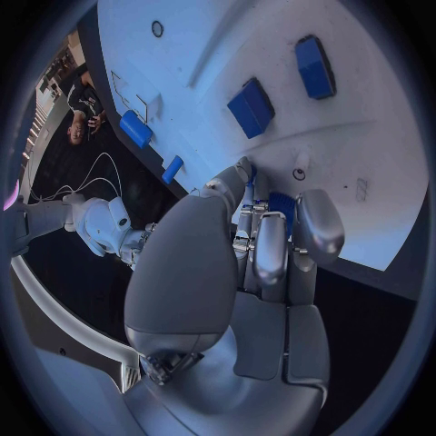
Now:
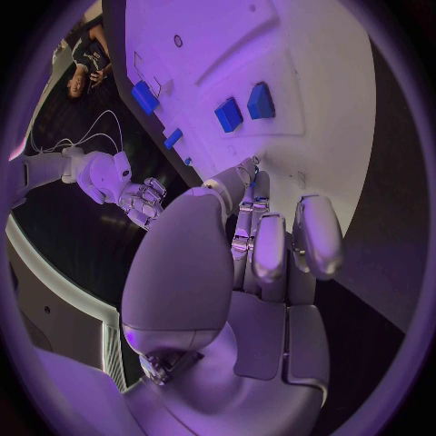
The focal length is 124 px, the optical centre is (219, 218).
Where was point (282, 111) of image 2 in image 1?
[347, 83]
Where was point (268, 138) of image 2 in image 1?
[316, 136]
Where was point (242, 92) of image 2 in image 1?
[271, 63]
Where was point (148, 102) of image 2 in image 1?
[139, 132]
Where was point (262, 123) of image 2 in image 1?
[311, 110]
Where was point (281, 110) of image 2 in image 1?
[344, 82]
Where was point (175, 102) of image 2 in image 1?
[168, 123]
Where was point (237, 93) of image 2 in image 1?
[262, 68]
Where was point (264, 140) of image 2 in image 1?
[309, 141]
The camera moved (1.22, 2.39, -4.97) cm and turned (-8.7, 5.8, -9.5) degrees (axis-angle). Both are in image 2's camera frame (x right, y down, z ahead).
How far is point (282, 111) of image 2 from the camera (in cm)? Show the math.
In image 1: (347, 83)
Lens distortion: too large to triangulate
Depth ≈ 7.2 cm
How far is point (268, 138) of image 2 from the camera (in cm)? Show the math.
In image 1: (316, 136)
Lens distortion: too large to triangulate
Depth ≈ 10.4 cm
